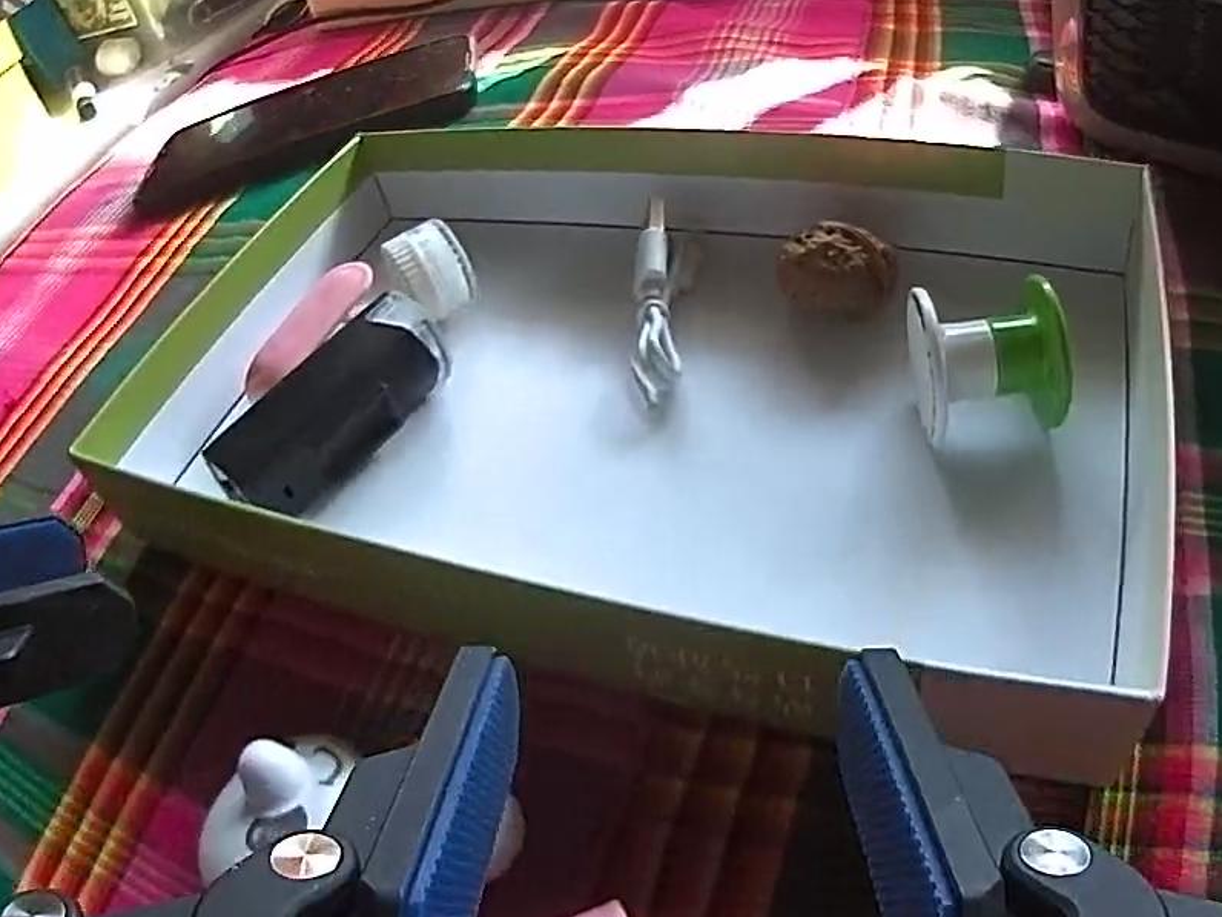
Would the horizontal pixel coordinate of the centre be larger than that of the walnut?
[A] yes
[B] no
Answer: [B]
Suppose the right side of the image were blacked out. Would the walnut be hidden?
[A] no
[B] yes
Answer: [B]
